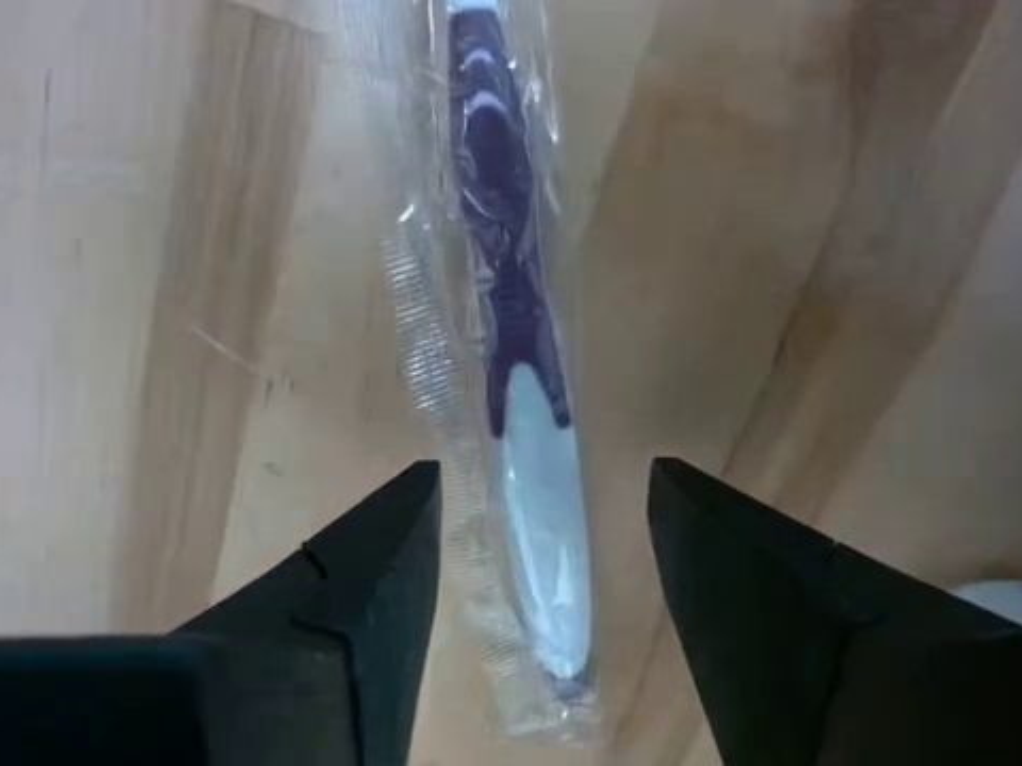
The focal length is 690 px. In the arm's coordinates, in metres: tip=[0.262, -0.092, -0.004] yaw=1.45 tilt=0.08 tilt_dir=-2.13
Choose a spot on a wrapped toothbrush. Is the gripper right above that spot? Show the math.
Wrapped toothbrush: at (520, 405)
Where the gripper would land: (560, 487)
Offset right in the image ≈ -0.007 m
Offset up in the image ≈ 0.014 m
Image right, in the arm's axes = (cos(yaw), sin(yaw)) = (cos(1.45), sin(1.45)) = (0.121, 0.993)
Image up, in the arm's axes = (-sin(yaw), cos(yaw)) = (-0.993, 0.121)
Move = offset right × image right + offset up × image up = -0.007 × (0.121, 0.993) + 0.014 × (-0.993, 0.121) = (-0.015, -0.005) m
Target = tip + move = (0.262, -0.092) + (-0.015, -0.005) = (0.247, -0.097) m
Length of the move = √((-0.015)² + (-0.005)²) = 0.016 m
Lined up (within 0.02 m)? 0.016 < 0.02, so yes
